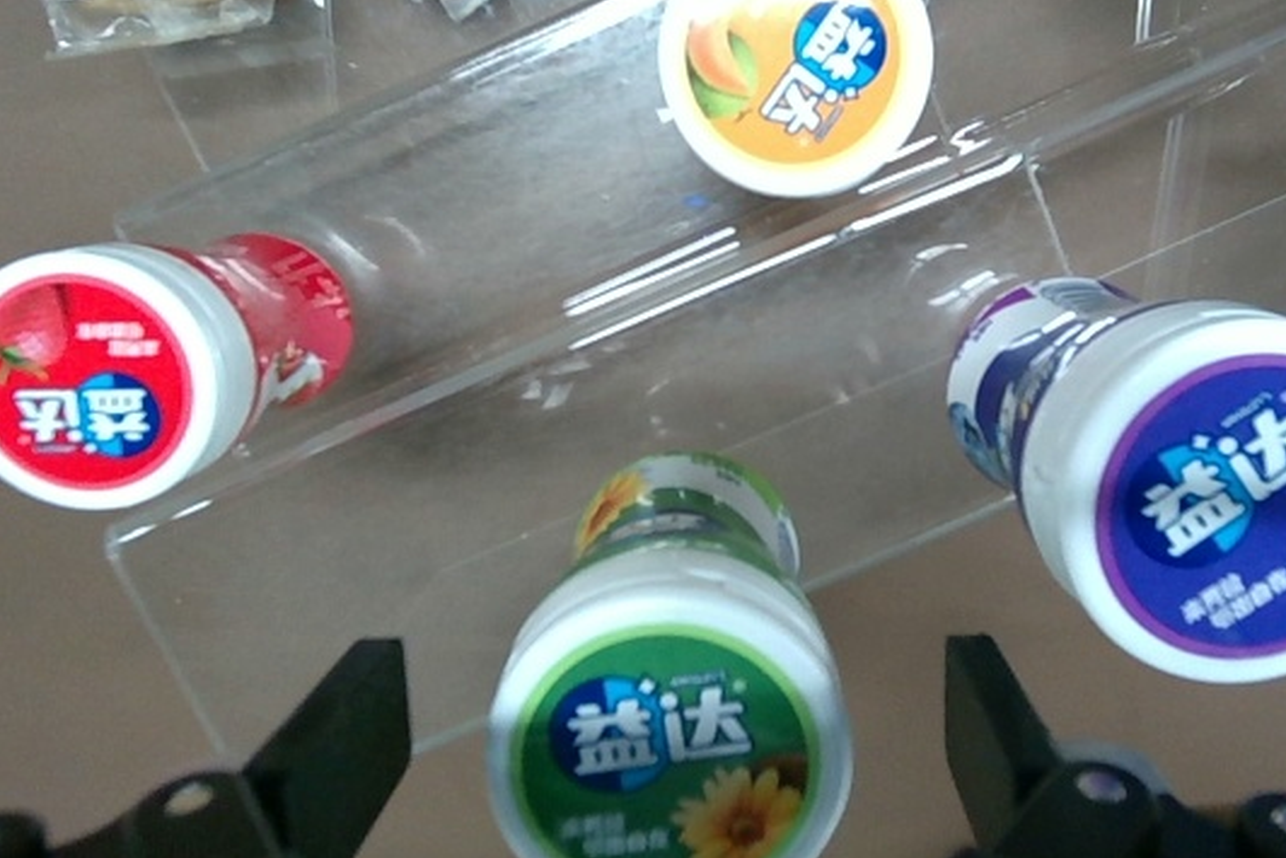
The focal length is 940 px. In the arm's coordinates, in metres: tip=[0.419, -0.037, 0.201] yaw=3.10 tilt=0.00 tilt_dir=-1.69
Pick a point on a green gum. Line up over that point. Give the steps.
Green gum: at (670, 719)
Where the gripper would land: (684, 647)
Error right in the picture ≈ -0.001 m
Error up in the picture ≈ -0.001 m
Picture right, in the arm's axes = (cos(yaw), sin(yaw)) = (cos(3.10), sin(3.10)) = (-0.999, 0.042)
Picture up, in the arm's axes = (-sin(yaw), cos(yaw)) = (-0.042, -0.999)
Move = error right · picture right + error up · picture up = -0.001 · (-0.999, 0.042) + (-0.001) · (-0.042, -0.999) = (0.001, 0.001) m
Goal = tip + move = (0.419, -0.037) + (0.001, 0.001) = (0.420, -0.036) m
Length of the move = √(0.001² + 0.001²) = 0.001 m
Already lined up (within 0.02 m)? 0.001 < 0.02, so yes
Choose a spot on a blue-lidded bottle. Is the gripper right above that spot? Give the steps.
Blue-lidded bottle: at (1229, 491)
Where the gripper would land: (684, 647)
Error right in the picture ≈ 0.080 m
Error up in the picture ≈ 0.030 m
Picture right, in the arm's axes = (cos(yaw), sin(yaw)) = (cos(3.10), sin(3.10)) = (-0.999, 0.042)
Picture up, in the arm's axes = (-sin(yaw), cos(yaw)) = (-0.042, -0.999)
Move = error right · picture right + error up · picture up = 0.080 · (-0.999, 0.042) + 0.030 · (-0.042, -0.999) = (-0.081, -0.027) m
Goal = tip + move = (0.419, -0.037) + (-0.081, -0.027) = (0.338, -0.064) m
Length of the move = √((-0.081)² + (-0.027)²) = 0.085 m
Lined up (within 0.02 m)? 0.085 ≥ 0.02, so no
